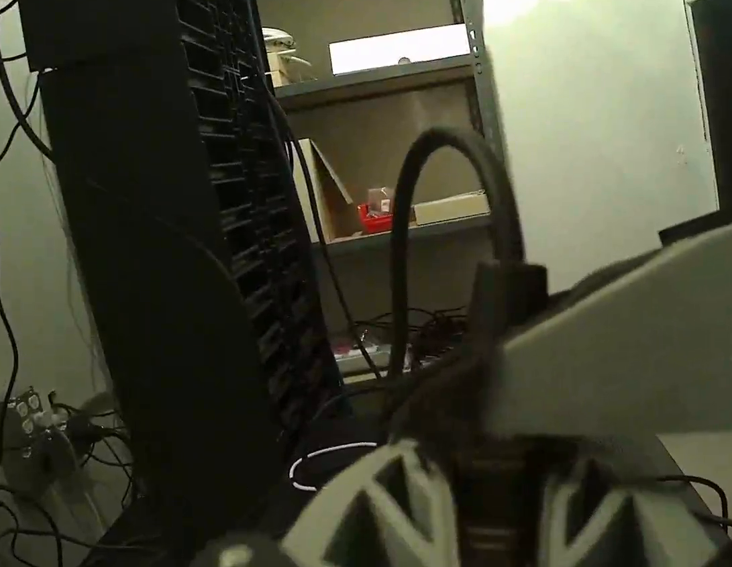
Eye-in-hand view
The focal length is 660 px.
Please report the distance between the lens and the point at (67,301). The point at (67,301) appears at a camera distance of 177 cm.
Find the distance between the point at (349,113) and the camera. The distance from the camera to the point at (349,113) comes out to 179 cm.
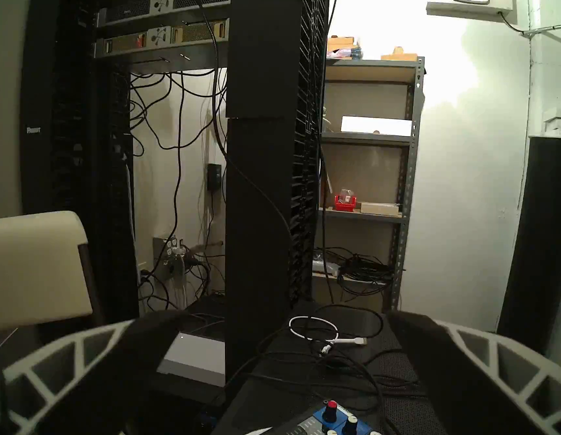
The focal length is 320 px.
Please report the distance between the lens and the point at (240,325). The point at (240,325) appears at a camera distance of 67 cm.
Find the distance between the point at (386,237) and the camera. The distance from the camera to the point at (386,237) comes out to 175 cm.
